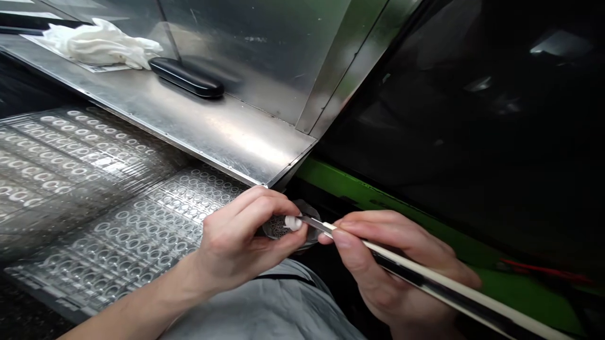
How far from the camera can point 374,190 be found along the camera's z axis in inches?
20.76

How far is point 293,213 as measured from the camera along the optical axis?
13.5cm

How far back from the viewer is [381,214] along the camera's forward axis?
0.380 ft

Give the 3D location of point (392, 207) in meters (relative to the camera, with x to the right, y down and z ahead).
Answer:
(0.362, 0.189, 0.583)

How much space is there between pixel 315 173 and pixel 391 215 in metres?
0.501

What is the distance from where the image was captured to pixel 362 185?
53.1 centimetres

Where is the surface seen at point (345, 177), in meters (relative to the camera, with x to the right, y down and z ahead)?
(0.164, 0.029, 0.532)

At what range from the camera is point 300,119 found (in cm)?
24.5

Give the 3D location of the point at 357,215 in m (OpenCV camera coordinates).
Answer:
(0.048, 0.048, 0.123)

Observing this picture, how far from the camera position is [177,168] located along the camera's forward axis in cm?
51.6

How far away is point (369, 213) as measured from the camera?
0.393ft

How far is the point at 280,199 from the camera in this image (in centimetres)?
12.3

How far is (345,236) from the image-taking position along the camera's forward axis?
4.22 inches
